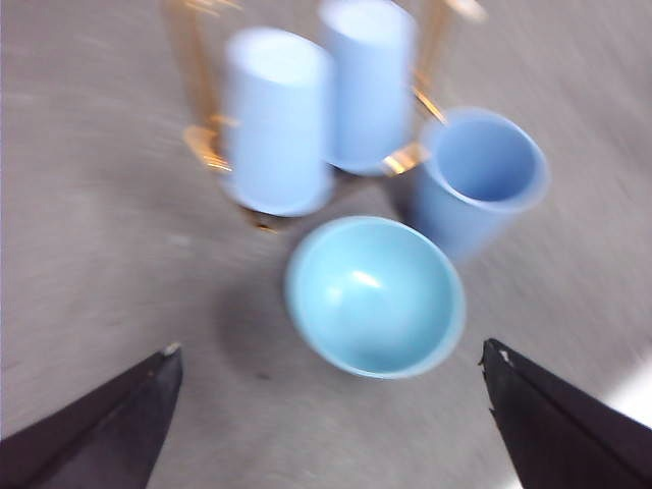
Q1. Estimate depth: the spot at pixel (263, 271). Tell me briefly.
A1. Close to 38.7 cm.

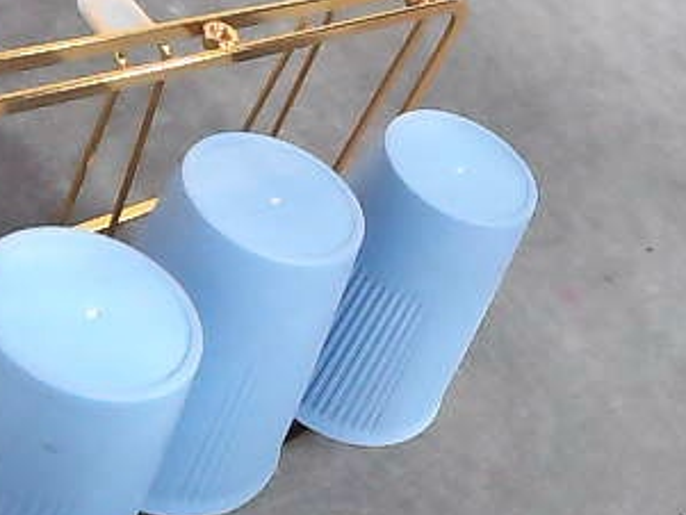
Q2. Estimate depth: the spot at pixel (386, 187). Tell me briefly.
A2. Close to 31.6 cm.

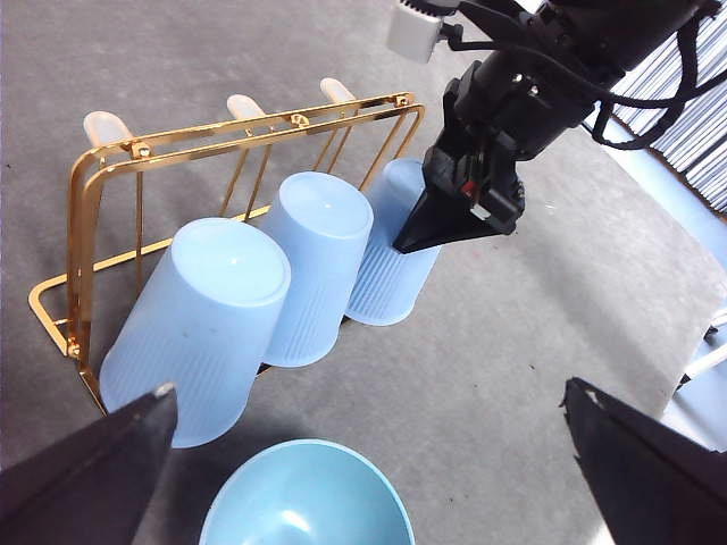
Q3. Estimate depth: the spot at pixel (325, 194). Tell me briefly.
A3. Close to 29.1 cm.

